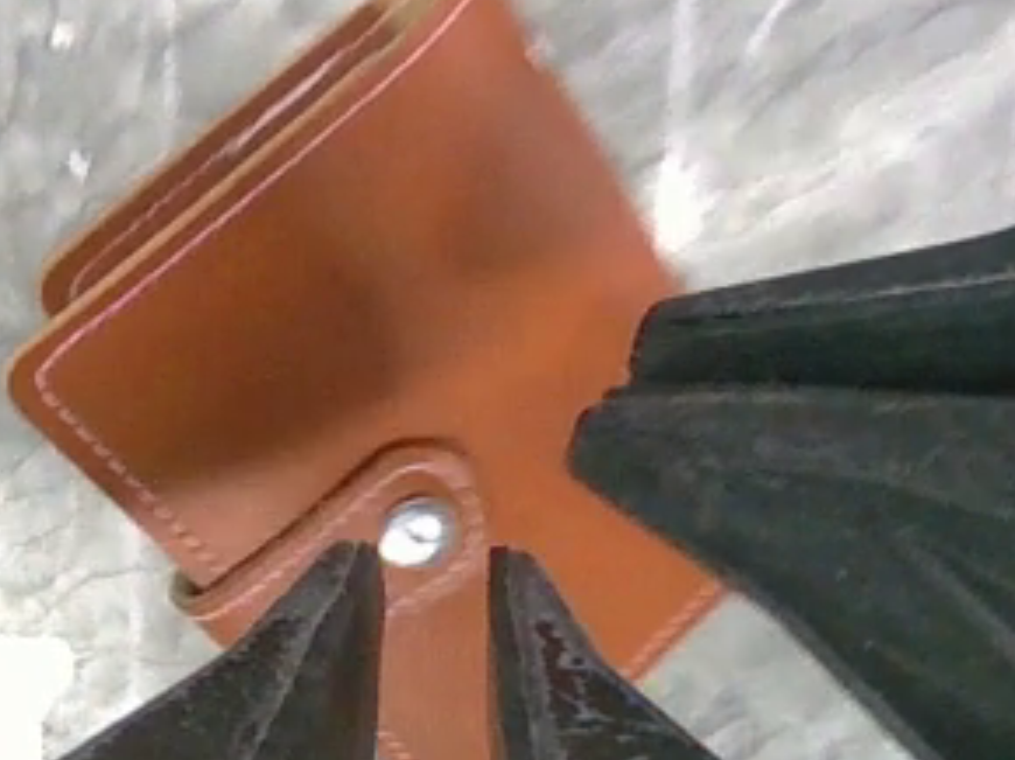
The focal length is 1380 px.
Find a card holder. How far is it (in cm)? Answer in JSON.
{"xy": [344, 327], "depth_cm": 17.0}
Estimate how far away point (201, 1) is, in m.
0.166
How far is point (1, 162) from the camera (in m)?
0.161
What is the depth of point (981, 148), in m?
0.238
